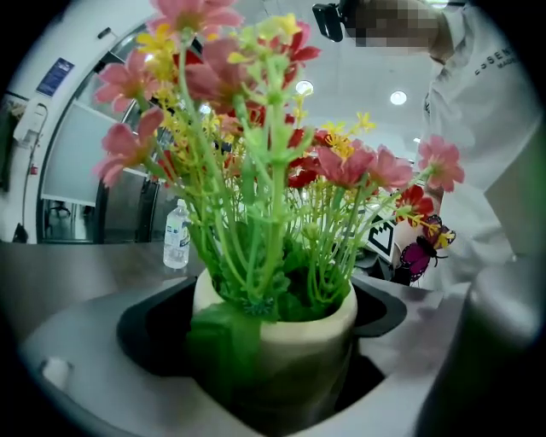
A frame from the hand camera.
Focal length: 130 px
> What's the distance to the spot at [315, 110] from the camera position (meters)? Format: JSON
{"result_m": 3.58}
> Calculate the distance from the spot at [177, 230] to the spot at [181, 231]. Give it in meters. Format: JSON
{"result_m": 0.01}
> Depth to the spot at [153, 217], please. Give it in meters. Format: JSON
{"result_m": 1.79}
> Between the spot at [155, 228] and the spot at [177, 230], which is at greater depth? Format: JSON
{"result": "spot at [155, 228]"}
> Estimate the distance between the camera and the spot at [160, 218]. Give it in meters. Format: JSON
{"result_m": 1.92}
